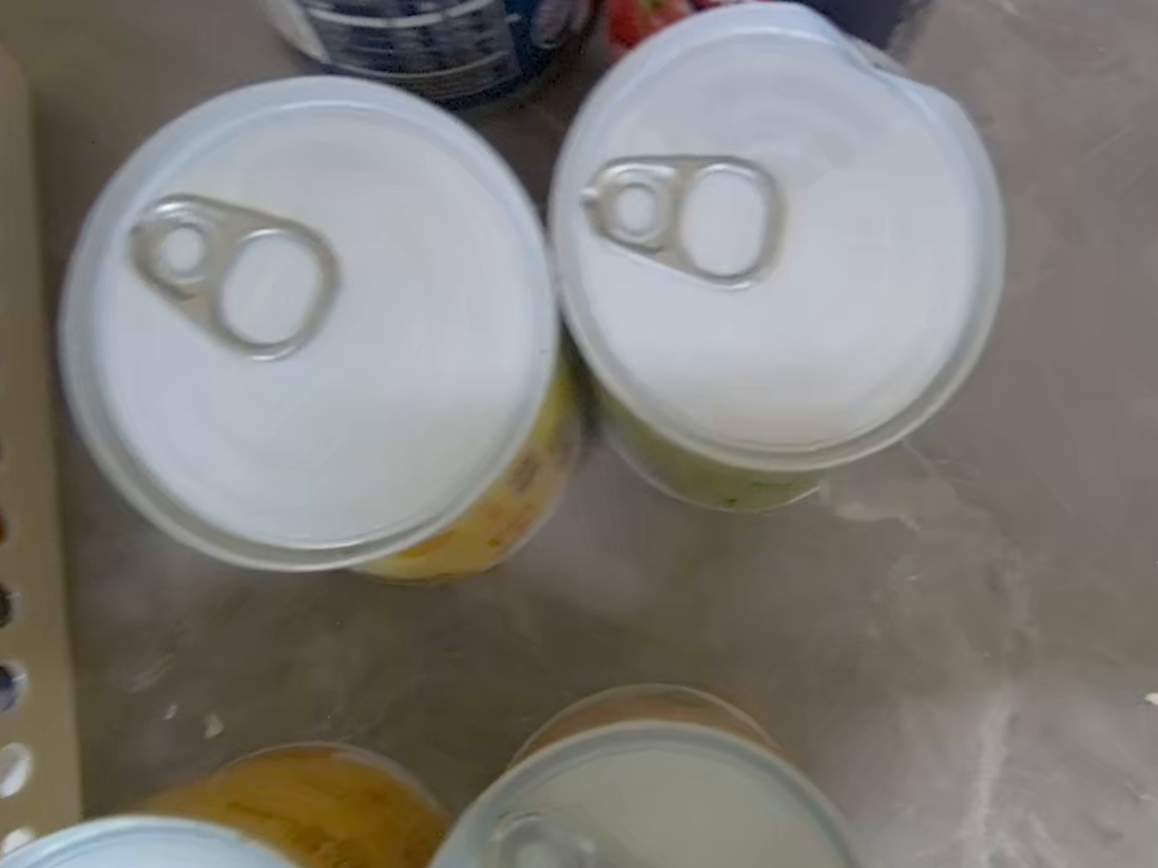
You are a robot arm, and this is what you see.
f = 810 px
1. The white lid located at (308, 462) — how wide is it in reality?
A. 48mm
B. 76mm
B.
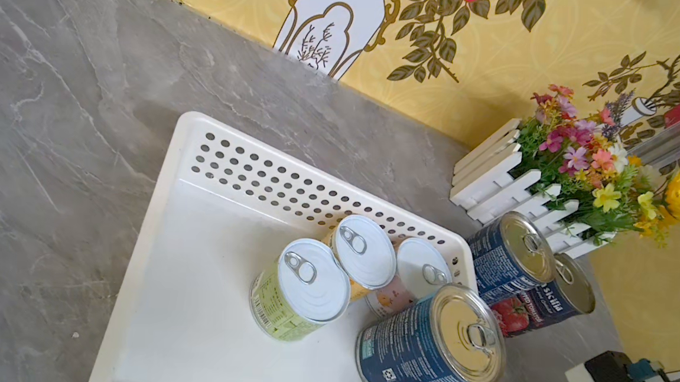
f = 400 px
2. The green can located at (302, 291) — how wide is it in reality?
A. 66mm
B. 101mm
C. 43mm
A.
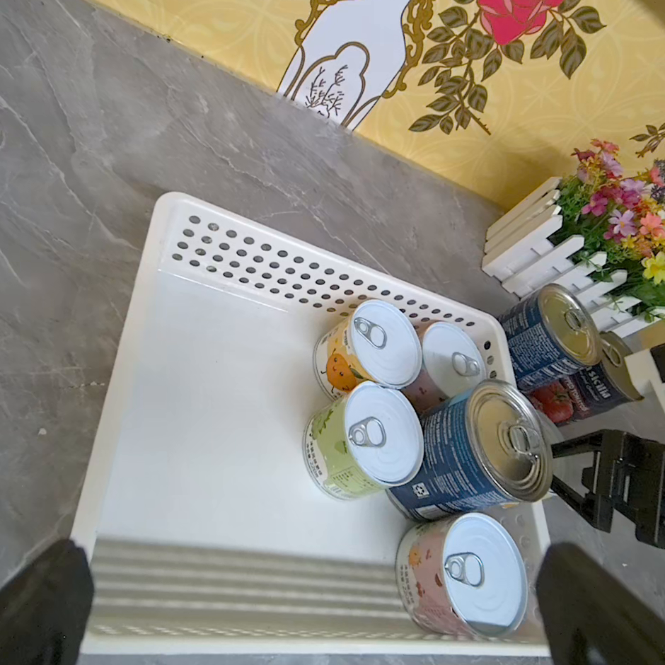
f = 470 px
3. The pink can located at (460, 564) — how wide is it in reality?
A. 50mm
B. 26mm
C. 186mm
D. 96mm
D.
